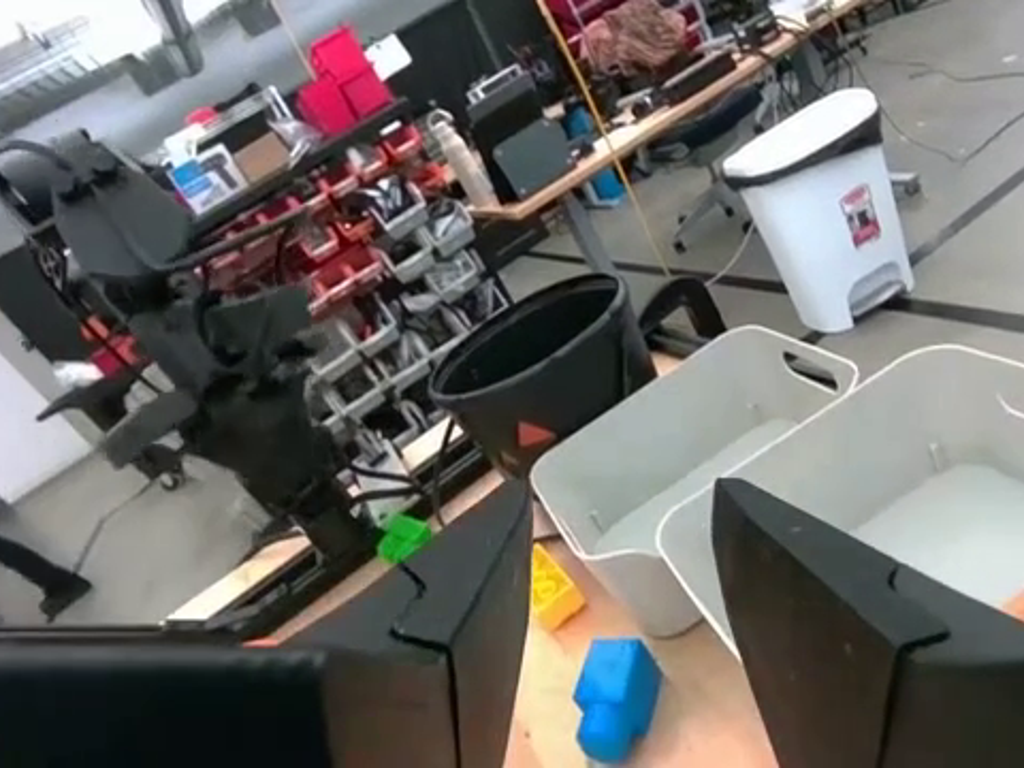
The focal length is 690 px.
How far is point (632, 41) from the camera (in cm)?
321.1
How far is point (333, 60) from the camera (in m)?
2.046
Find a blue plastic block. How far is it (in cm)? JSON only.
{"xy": [619, 679], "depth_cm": 35.9}
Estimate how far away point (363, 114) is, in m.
2.114
